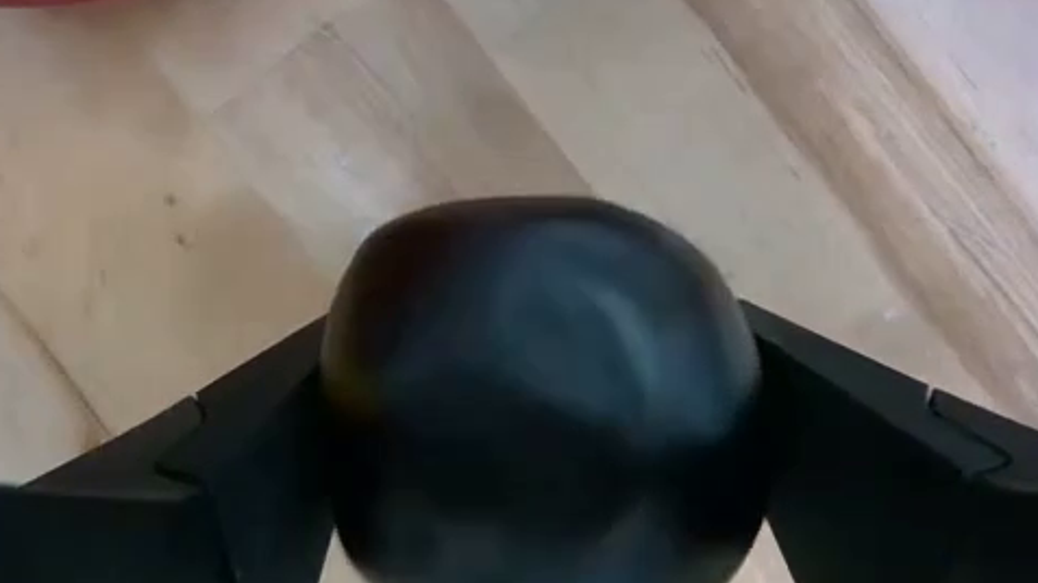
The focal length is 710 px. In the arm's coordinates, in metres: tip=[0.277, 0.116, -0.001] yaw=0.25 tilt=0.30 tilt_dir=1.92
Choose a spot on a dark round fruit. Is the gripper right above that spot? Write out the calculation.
Dark round fruit: at (545, 394)
Spot straight below the gripper: (556, 341)
Offset right in the image: about -0.003 m
Offset up in the image: about 0.003 m
Image right, in the arm's axes = (cos(yaw), sin(yaw)) = (cos(0.25), sin(0.25)) = (0.969, 0.247)
Image up, in the arm's axes = (-sin(yaw), cos(yaw)) = (-0.247, 0.969)
Move = offset right * image right + offset up * image up = -0.003 * (0.969, 0.247) + 0.003 * (-0.247, 0.969) = (-0.004, 0.002) m
Goal = tip + move = (0.277, 0.116) + (-0.004, 0.002) = (0.273, 0.118) m
Distance to move = sqrt((-0.004)^2 + 0.002^2) = 0.004 m
Lined up (within 0.02 m)? 0.004 < 0.02, so yes
